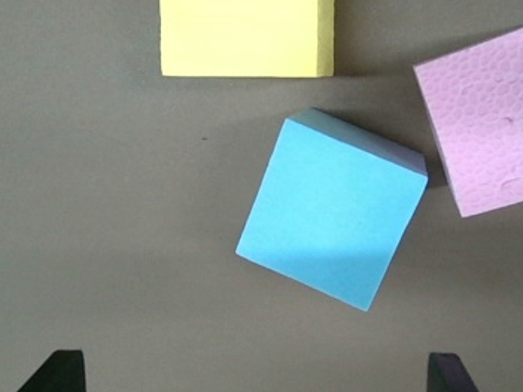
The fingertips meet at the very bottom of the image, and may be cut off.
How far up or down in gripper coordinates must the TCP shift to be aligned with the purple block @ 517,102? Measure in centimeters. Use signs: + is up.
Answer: 8.1
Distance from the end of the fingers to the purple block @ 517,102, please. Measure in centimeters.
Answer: 12.9
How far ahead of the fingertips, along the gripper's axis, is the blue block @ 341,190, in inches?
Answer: 2.3
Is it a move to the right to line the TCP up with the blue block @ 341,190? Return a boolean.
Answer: true
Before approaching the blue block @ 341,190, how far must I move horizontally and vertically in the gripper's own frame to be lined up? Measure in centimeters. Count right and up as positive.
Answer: 2.9, 4.9
